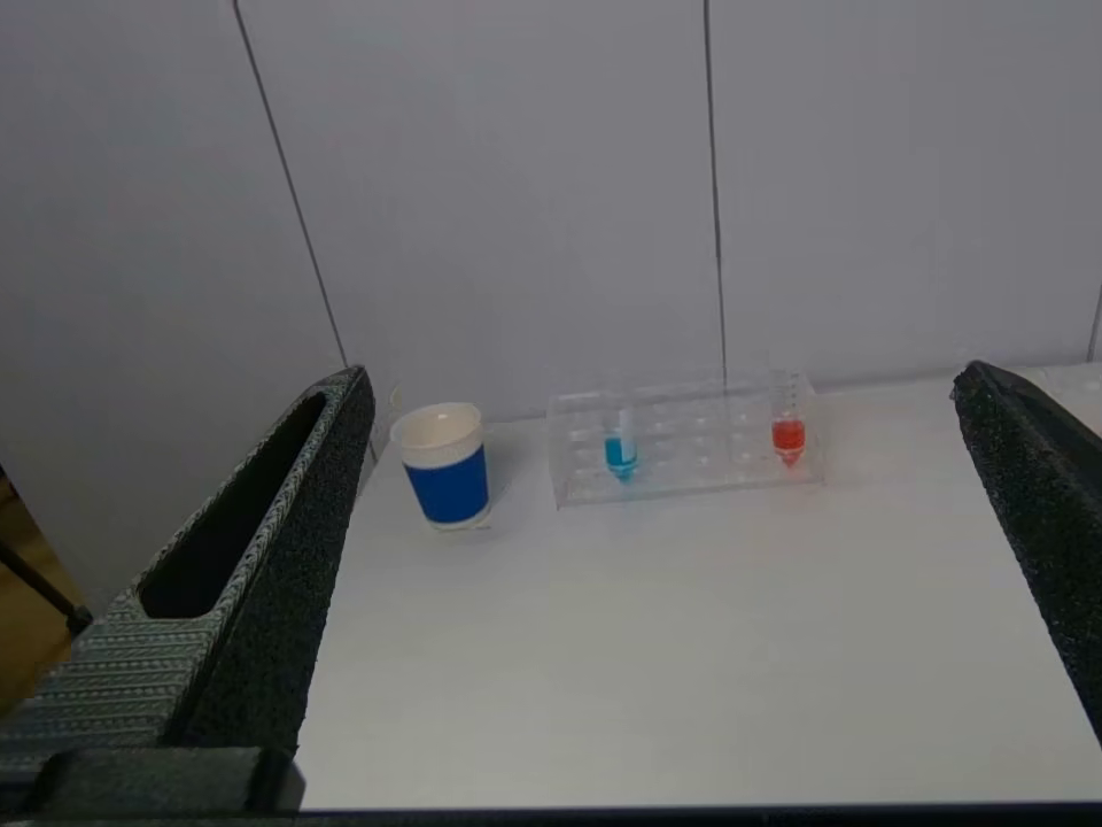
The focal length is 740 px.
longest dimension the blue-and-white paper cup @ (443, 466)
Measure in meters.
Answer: 0.109 m
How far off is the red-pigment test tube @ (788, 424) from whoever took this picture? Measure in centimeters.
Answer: 63.6 cm
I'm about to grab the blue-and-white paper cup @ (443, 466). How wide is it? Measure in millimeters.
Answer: 66 mm
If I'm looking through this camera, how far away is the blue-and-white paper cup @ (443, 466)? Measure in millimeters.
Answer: 606 mm
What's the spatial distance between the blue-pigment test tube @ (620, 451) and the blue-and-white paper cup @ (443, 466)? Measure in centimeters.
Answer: 15.2 cm
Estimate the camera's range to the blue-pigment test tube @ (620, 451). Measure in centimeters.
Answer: 65.2 cm
